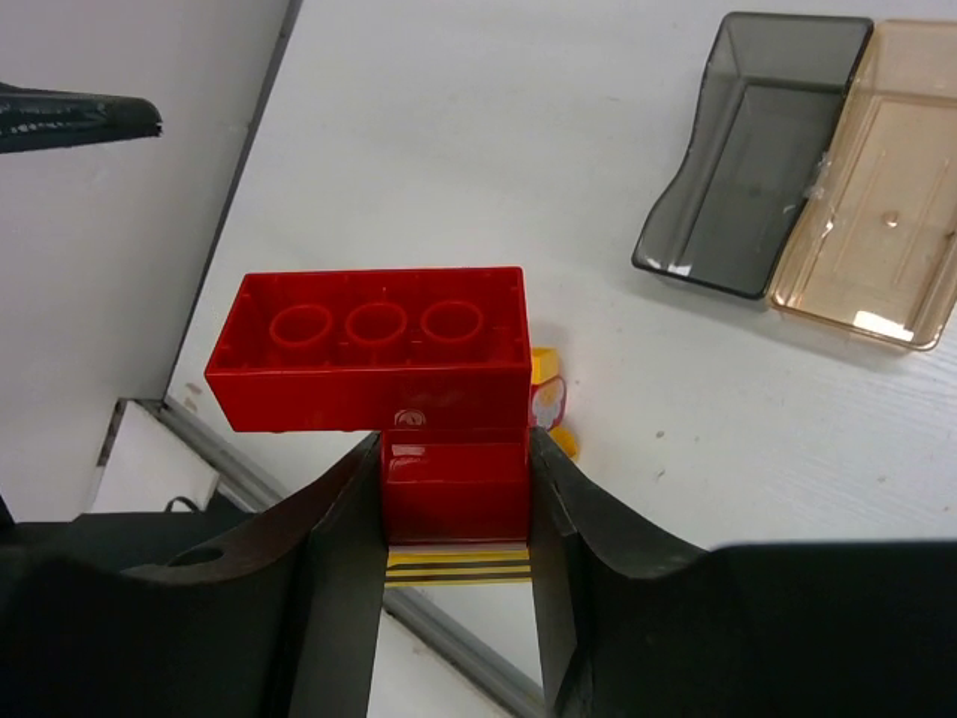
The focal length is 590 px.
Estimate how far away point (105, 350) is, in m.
0.697
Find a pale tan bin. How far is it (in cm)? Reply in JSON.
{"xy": [869, 261], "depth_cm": 35.2}
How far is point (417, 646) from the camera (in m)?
0.485
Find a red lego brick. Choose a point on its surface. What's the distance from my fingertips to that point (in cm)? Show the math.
Where the fingertips would meet: at (460, 439), depth ≈ 14.9 cm
Red lego brick: at (456, 486), depth ≈ 12.3 cm
Forward = object depth - fingertip depth = 12.3 - 14.9 = -2.6 cm
Right of the fingertips ≈ 0.0 cm
Down from the fingertips ≈ 0.6 cm
Distance = √(forward² + right² + down²) = √((-2.6)² + 0.0² + 0.6²) = 2.7 cm
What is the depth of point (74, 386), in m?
0.682
